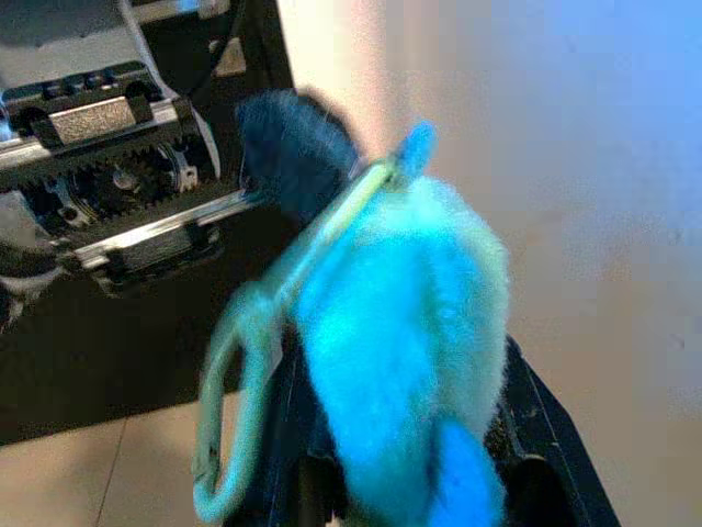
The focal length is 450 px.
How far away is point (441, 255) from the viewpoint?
7.0 centimetres

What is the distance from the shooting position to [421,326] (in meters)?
0.07

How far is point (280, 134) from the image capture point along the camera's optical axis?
96mm

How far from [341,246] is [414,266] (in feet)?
0.04

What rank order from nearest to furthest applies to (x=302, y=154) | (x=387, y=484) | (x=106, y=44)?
(x=387, y=484)
(x=302, y=154)
(x=106, y=44)

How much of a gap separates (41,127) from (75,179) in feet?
0.05

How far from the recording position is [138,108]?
0.372 feet

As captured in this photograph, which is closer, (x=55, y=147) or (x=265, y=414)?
(x=265, y=414)

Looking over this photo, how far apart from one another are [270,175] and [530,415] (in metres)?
0.07

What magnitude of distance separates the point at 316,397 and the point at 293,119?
0.06 meters

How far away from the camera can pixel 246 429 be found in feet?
0.24

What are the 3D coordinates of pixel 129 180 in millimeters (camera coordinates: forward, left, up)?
(120, 61, 21)

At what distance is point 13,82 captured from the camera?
0.12m

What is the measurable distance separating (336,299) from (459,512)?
0.113ft

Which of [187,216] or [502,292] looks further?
[187,216]

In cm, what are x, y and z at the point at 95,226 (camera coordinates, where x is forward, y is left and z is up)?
(11.7, 6.8, 0.8)

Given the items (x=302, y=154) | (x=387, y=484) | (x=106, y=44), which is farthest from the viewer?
(x=106, y=44)

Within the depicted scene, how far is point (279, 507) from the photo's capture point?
62 millimetres

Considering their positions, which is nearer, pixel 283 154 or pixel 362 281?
pixel 362 281

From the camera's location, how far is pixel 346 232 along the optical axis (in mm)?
73

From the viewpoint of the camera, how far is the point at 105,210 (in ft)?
0.39

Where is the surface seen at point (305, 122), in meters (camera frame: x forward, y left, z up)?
(0.089, 0.009, 0.027)
